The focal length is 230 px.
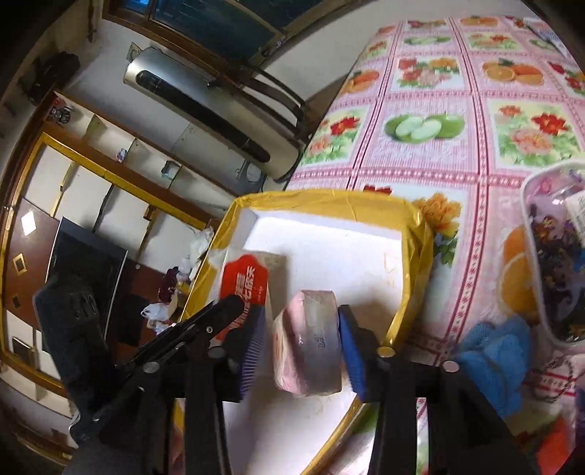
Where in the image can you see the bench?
(475, 120)

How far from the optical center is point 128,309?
1509 mm

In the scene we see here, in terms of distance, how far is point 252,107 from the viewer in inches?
63.53

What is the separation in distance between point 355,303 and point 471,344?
86 millimetres

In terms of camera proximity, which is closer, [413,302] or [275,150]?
[413,302]

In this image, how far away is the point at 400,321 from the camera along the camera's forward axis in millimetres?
90

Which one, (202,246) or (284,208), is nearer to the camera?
(284,208)

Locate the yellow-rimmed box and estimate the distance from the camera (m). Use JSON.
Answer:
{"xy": [420, 233], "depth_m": 0.102}

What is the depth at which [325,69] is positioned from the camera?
3.485 feet

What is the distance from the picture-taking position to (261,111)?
65.80 inches

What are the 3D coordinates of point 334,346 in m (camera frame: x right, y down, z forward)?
(0.019, 0.051, 0.112)

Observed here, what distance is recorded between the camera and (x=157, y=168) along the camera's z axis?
1.52 m

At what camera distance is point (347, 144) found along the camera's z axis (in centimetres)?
22.6

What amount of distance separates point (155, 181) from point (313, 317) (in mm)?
1952

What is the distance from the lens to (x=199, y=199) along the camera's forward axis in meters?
1.82

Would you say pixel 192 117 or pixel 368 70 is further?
pixel 192 117

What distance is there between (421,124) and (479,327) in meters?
0.19

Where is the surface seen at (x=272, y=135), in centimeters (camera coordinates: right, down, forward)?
(-21.7, -97.3, 169.9)

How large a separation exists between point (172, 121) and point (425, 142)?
2020 mm
